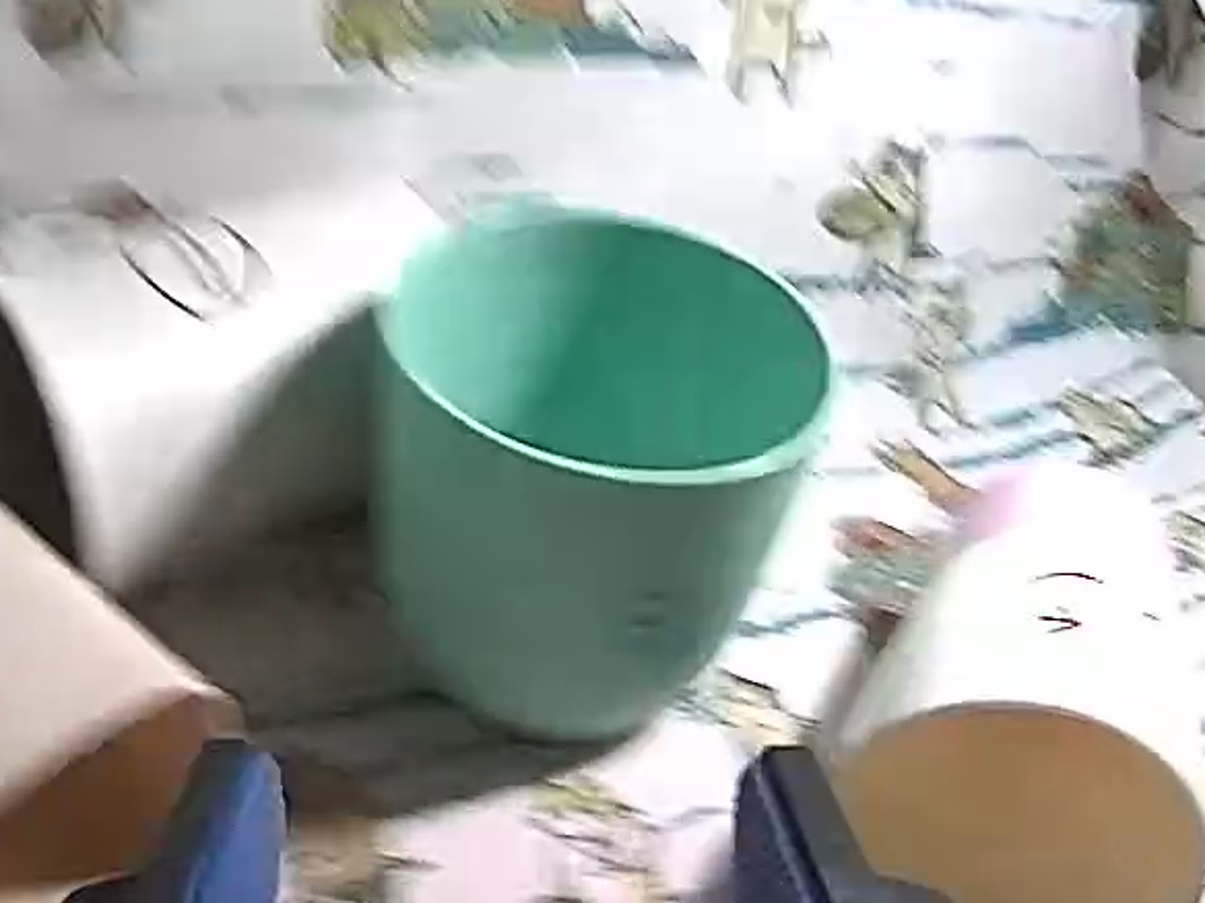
<question>With the gripper opened to 40 mm, will the green cup at x=597, y=396 fit between the fingers? Write 1 for yes and 0 for no.</question>
<answer>0</answer>
<question>How much does the green cup at x=597, y=396 measure along its longest side (millimetres)?</question>
<answer>~112 mm.</answer>
<question>Let me know the depth of the white cup at x=161, y=386. Use millimetres.</question>
<answer>~246 mm.</answer>
